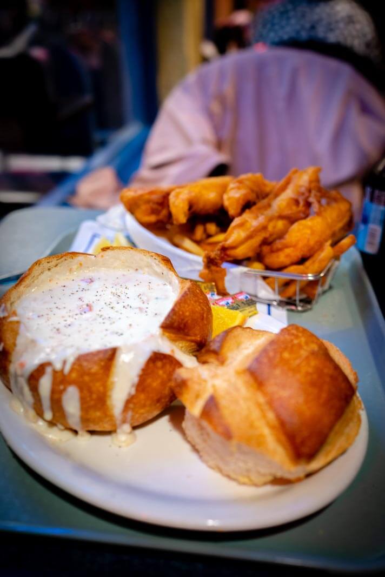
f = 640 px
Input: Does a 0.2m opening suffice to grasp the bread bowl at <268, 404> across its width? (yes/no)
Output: yes
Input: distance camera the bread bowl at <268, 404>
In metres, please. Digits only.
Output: 0.381
